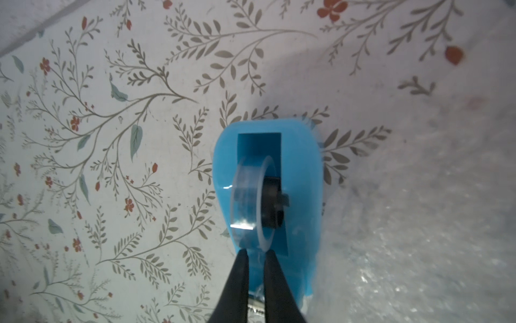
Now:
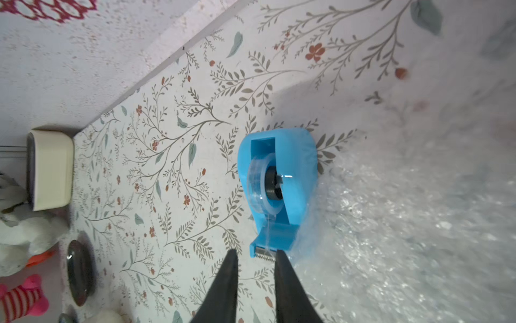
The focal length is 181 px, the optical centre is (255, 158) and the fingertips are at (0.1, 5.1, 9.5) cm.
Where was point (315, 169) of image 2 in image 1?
[322, 177]
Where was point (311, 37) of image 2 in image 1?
out of view
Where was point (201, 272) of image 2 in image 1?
[152, 298]
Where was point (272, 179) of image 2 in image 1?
[273, 200]
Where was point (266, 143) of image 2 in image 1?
[259, 138]
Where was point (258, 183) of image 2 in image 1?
[252, 205]
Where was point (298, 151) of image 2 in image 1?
[312, 157]
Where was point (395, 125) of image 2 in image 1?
[437, 126]
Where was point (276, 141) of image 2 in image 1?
[283, 141]
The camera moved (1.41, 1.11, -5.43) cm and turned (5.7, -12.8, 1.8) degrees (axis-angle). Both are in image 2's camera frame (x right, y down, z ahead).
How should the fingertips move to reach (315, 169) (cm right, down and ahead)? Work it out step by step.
In image 1: (322, 177)
Lens distortion: small
Without the rotation = (322, 177) rotated by (-5.7, 12.8, -1.8) degrees = (376, 196)
Disparity in x = 376 - 315 = 61 px
Pixels from centre = 376 - 255 = 121 px
Depth = (focal length · move right - pixels from centre · move ahead) / disparity = (181 · 1.41 - 121 · (-5.43)) / 61 = (255.21 - (-657.03)) / 61 = 912.24 / 61 = 15.0 cm
Right of the camera = (x - centre x) · depth / focal length = (315 - 255) · 15.0 / 181 = 5.0 cm
Down from the camera = (y - centre y) · depth / focal length = (169 - 158) · 15.0 / 181 = 0.9 cm
Offset = (right, down, depth) - fingertips = (5.0, 0.9, 15.0) - (0.1, 5.1, 9.5) = (4.9, -4.2, 5.5) cm
Between the fingers? no
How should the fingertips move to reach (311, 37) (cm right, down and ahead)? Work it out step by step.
In image 1: out of view, so can't triangulate
Estimated depth ≈ 15.6 cm
Right of the camera ≈ 4.8 cm
Down from the camera ≈ -9.8 cm
Offset = (right, down, depth) - fingertips = (4.8, -9.8, 15.6) - (0.1, 5.1, 9.5) = (4.7, -14.9, 6.1) cm
Between the fingers? no
